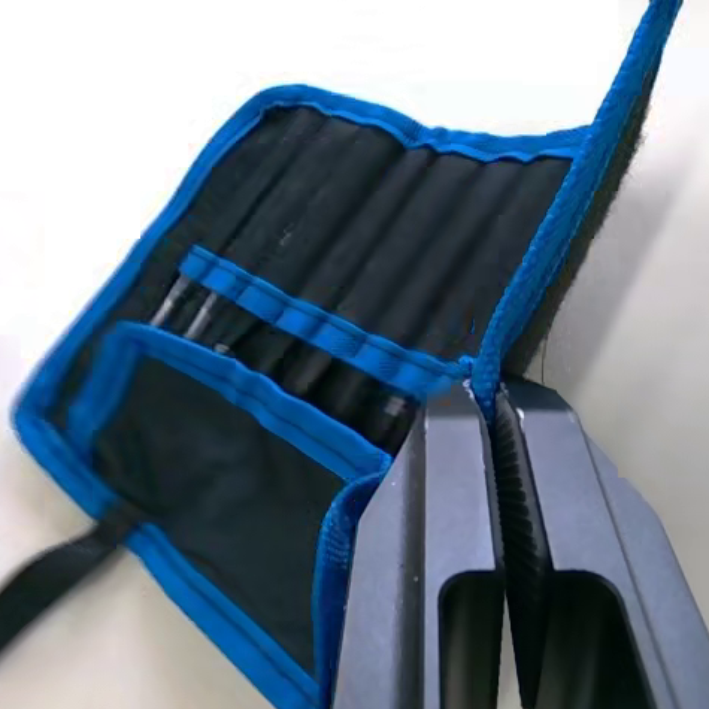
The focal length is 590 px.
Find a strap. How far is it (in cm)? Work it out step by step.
Pixel: (60, 567)
Edge pixels: (24, 567), (55, 602)
Apparent span = √((55 − 24)² + (602 − 567)²) = 47 px
Actual span ≈ 1.5 cm
Distance from the camera = focal length × actual span ÷ apparent span = 590 × 1.5 ÷ 47 = 18.8 cm
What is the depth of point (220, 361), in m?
0.186
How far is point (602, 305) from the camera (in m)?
0.171
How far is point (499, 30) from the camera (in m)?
0.226
